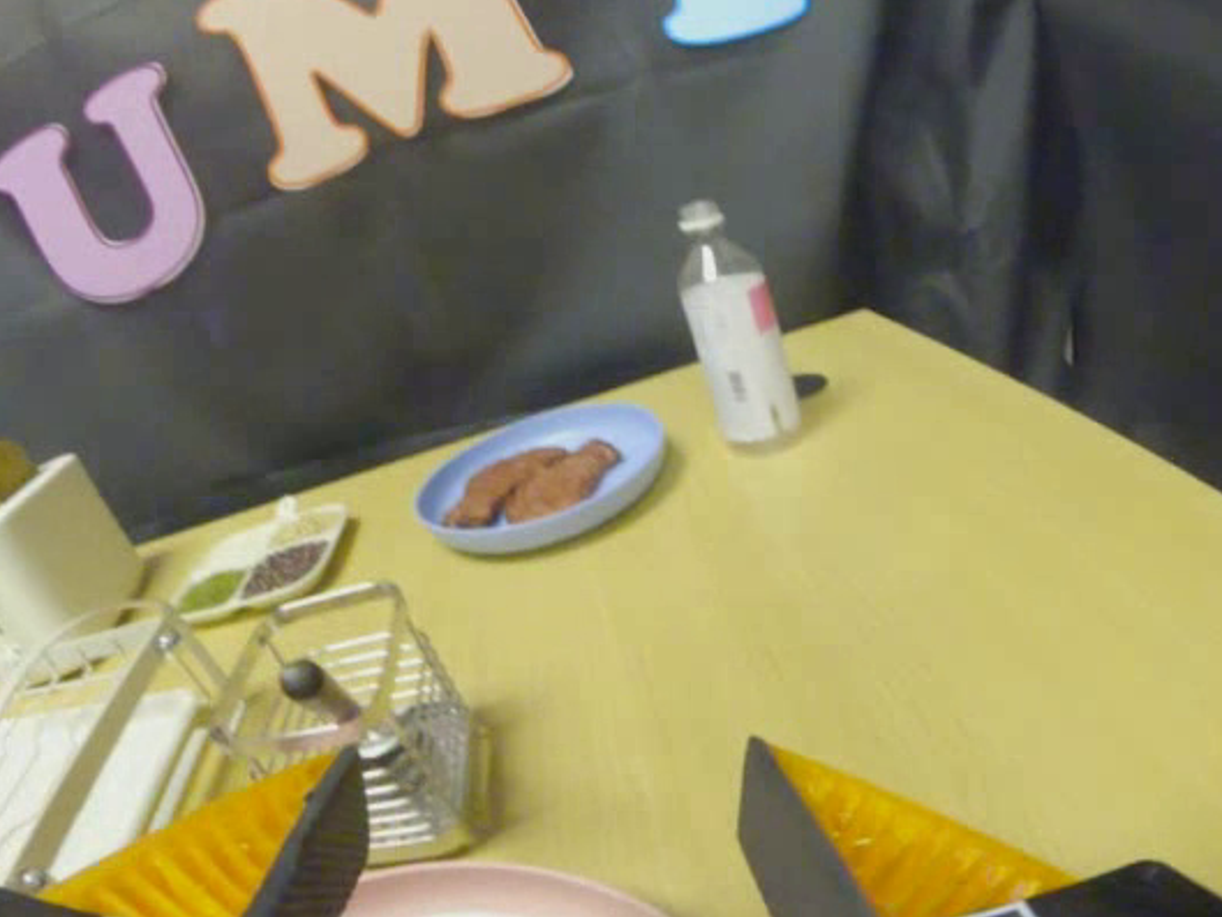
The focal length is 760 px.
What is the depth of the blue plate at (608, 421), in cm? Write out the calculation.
Physical size ≈ 21.0 cm
Edge pixels: (421, 521), (665, 440)
Size in the image = √((665 − 421)² + (521 − 440)²) = 257 px
Depth = focal length × physical size / size in the image = 760 × 21.0 / 257 = 62.1 cm
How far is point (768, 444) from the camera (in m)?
0.551
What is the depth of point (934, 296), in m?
0.802
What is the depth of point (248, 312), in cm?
85.8
